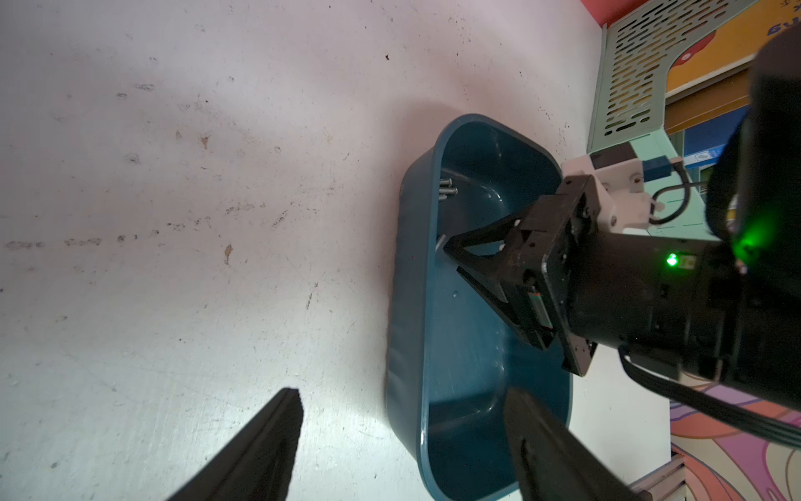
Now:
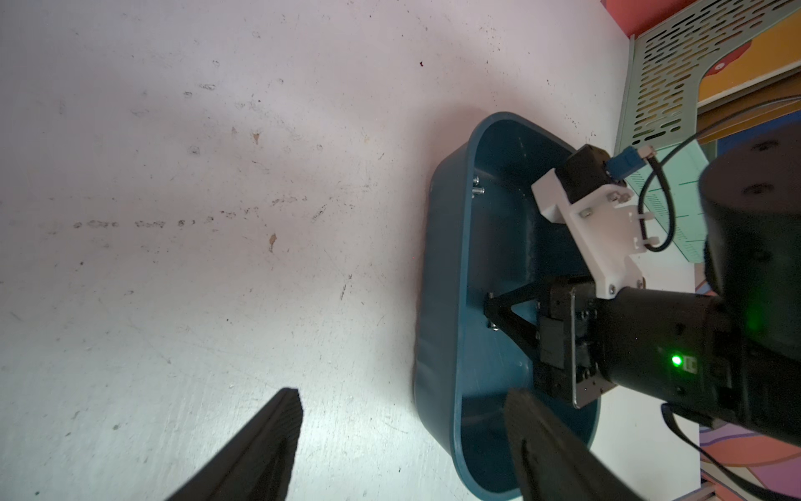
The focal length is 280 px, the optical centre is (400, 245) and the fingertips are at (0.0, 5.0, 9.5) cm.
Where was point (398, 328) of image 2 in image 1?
[370, 334]
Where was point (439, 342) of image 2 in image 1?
[407, 349]
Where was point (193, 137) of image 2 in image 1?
[130, 143]
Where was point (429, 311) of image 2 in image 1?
[398, 317]
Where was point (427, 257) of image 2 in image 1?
[397, 260]
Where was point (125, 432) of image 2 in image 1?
[65, 469]
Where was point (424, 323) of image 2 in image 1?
[393, 329]
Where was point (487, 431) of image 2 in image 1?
[465, 435]
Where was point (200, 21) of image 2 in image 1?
[132, 13]
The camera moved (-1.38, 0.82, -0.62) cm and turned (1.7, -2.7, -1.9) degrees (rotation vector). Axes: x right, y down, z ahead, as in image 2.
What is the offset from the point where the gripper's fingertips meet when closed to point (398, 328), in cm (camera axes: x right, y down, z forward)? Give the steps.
In image 1: (370, 334)
Lens distortion: small
Without the rotation = (370, 334) rotated by (-1.7, 2.7, 1.9) degrees = (380, 342)
Parallax in x = 380 − 398 = -18 px
Pixels from centre = 380 − 400 = -20 px
Depth = (focal length × move right − pixels from centre × move ahead) ÷ parallax = (280 × (-1.38) − (-20) × (-0.62)) ÷ (-18) = (-386.4 − 12.4) ÷ (-18) = -398.8 ÷ (-18) = 22.2 cm
Right of the camera ≈ -0.2 cm
Down from the camera ≈ 6.1 cm
Offset = (right, down, depth) − fingertips = (-0.2, 6.1, 22.2) − (0.0, 5.0, 9.5) = (-0.2, 1.1, 12.7) cm
Between the fingers? no
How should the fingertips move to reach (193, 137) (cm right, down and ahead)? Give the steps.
In image 1: (130, 143)
Lens distortion: small
Without the rotation = (130, 143) rotated by (-1.7, 2.7, 1.9) degrees = (160, 148)
Parallax in x = 160 − 193 = -33 px
Pixels from centre = 160 − 400 = -240 px
Depth = (focal length × move right − pixels from centre × move ahead) ÷ parallax = (280 × (-1.38) − (-240) × (-0.62)) ÷ (-33) = (-386.4 − 148.8) ÷ (-33) = -535.2 ÷ (-33) = 16.2 cm
Right of the camera ≈ -12.0 cm
Down from the camera ≈ -5.9 cm
Offset = (right, down, depth) − fingertips = (-12.0, -5.9, 16.2) − (0.0, 5.0, 9.5) = (-12.0, -10.9, 6.7) cm
Between the fingers? no
